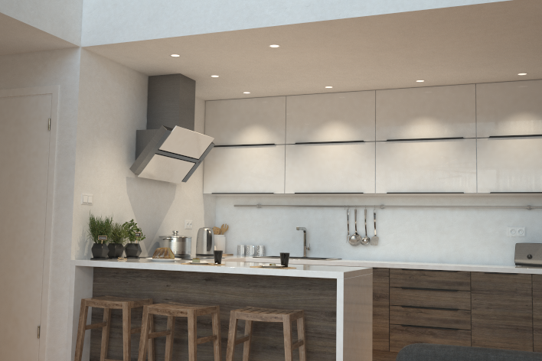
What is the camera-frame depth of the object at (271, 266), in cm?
435.1
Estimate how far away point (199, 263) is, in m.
4.593
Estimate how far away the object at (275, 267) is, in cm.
439.1
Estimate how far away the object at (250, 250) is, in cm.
678.3
